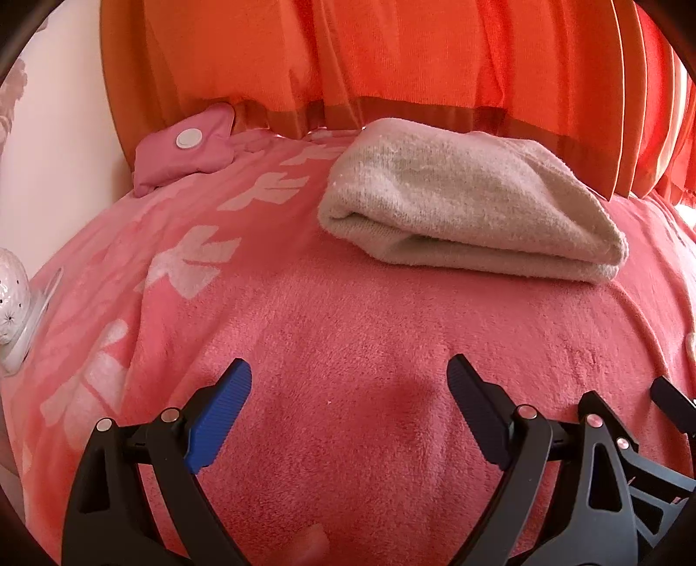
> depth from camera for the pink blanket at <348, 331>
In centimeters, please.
14.5 cm.
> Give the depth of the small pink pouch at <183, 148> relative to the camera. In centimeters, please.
Somewhere near 35.5 cm.
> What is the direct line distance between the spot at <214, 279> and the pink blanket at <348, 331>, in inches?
Close to 4.5 in.
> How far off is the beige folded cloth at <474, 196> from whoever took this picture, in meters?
About 0.153 m.
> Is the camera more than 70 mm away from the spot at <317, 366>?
Yes.
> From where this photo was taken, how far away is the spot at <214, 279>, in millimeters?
Roughly 185 mm from the viewpoint.
